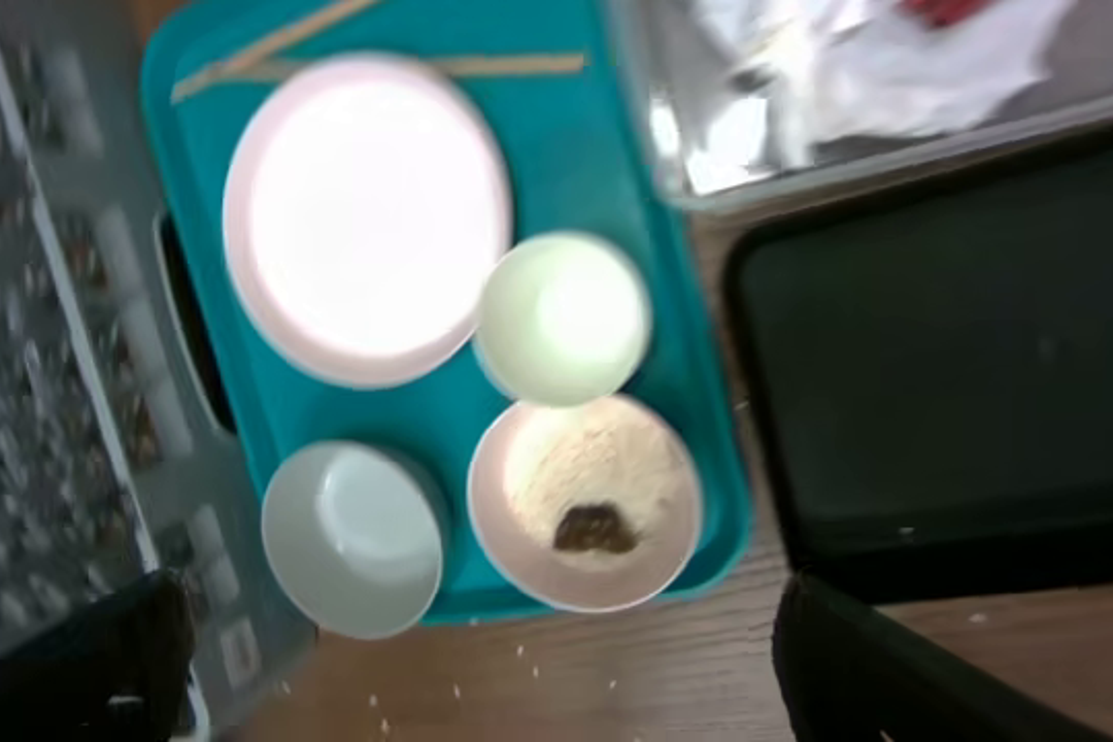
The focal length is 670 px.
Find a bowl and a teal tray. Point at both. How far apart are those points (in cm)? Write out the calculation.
Bowl: pixel (353, 516), depth ≈ 43.9 cm
Teal tray: pixel (559, 116), depth ≈ 35.9 cm
Offset across the image ≈ 26.4 cm
Depth offset = 43.9 − 35.9 = 8.0 cm
Straight-line distance = √(offset across the image² + depth offset²) = √(26.4² + 8.0²) = 27.6 cm
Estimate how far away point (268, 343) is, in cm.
42.3
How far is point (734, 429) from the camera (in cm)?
34.8
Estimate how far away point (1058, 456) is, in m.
0.308
